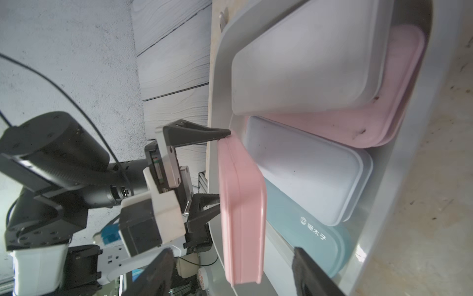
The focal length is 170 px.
How far apart are the jaw tips and the box @ (219, 76)?
(A) 31.4 centimetres (B) 52.4 centimetres
(A)

How far ahead along the tool axis is the case @ (240, 205) from the TCP?
2.4 centimetres

Relative to the claw's center line in the wrist camera, how far up or down is the case @ (240, 205)?
up: 1.0 centimetres

